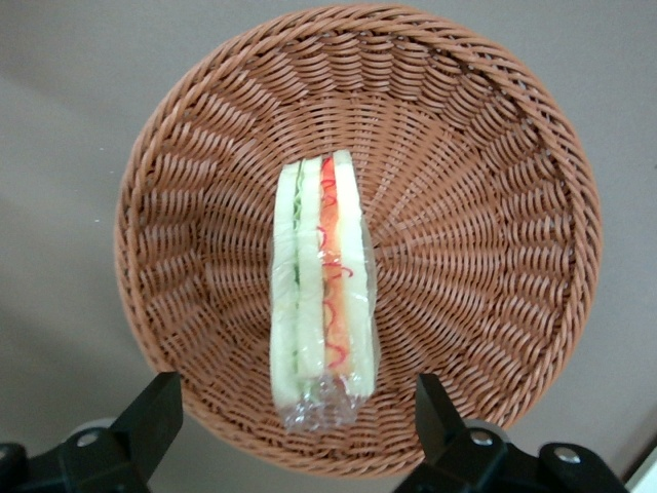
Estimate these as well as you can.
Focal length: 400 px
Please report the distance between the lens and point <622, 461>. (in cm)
32.2
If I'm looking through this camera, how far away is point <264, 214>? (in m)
0.276
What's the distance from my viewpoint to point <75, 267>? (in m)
0.305
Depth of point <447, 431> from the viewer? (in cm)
11.2
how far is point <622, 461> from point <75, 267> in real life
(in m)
0.462
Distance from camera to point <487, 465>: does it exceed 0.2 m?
Nope
